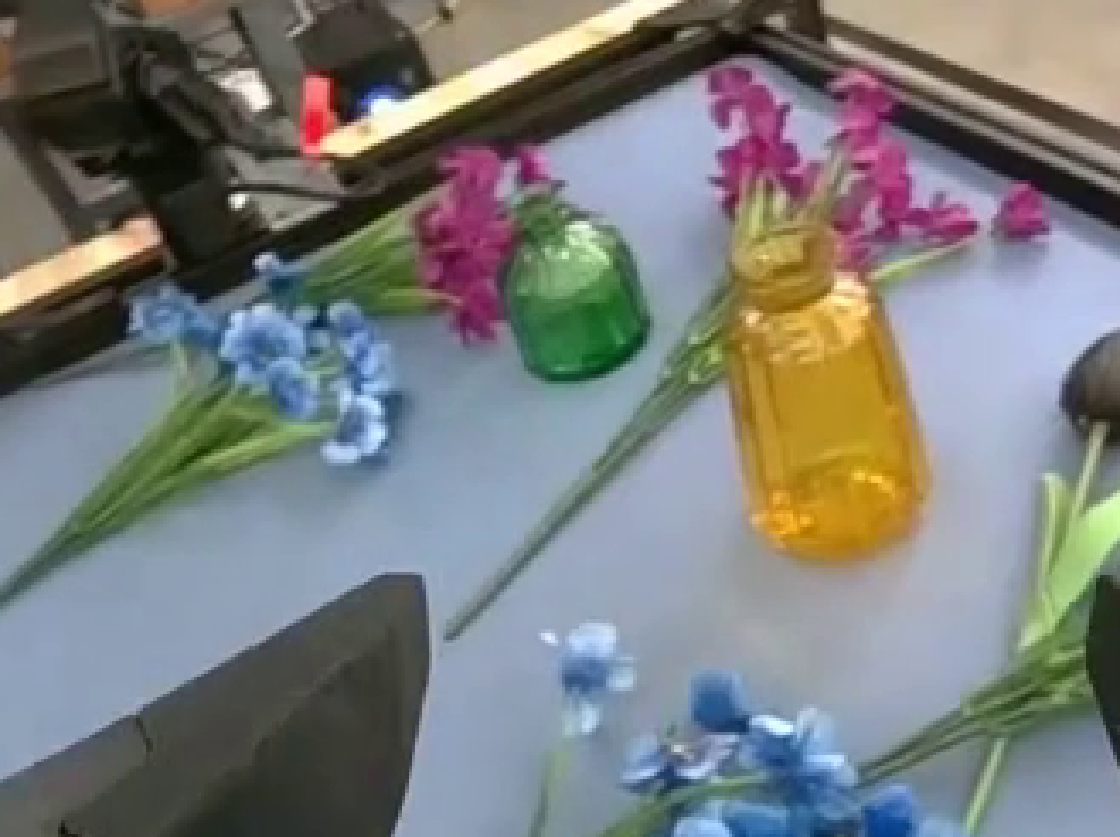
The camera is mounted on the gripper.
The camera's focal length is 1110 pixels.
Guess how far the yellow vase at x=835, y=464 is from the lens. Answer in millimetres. Estimated at 362 millimetres.
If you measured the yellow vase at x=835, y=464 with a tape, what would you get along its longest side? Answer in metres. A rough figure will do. 0.11 metres.
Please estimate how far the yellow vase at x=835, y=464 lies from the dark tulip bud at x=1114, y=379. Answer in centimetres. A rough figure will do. Roughly 11 centimetres in a straight line.
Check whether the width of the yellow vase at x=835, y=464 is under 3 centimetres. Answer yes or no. no
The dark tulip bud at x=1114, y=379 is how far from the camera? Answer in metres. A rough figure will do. Roughly 0.39 metres from the viewpoint.
